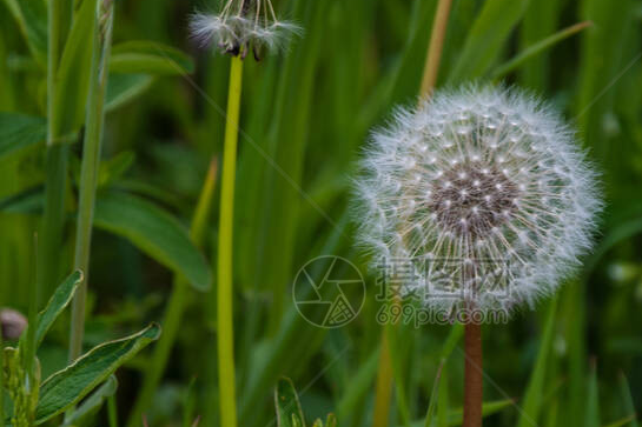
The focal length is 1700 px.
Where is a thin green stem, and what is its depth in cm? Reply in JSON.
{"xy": [231, 357], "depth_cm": 33.0}
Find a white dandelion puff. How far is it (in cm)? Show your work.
Position in the image: (476, 201)
Endpoints: (356, 215), (597, 185)
Apparent size = sqrt((597 - 356)^2 + (215 - 185)^2) = 243 px
Real size: about 4.6 cm
Depth = focal length * real size / apparent size = 1700 * 4.6 / 243 = 32.2 cm
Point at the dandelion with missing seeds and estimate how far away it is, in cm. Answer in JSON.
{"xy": [238, 41], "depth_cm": 29.7}
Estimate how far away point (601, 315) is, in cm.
50.1
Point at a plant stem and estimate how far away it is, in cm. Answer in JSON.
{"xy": [428, 86], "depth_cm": 34.3}
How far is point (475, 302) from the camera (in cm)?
30.5
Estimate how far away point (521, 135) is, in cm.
32.7
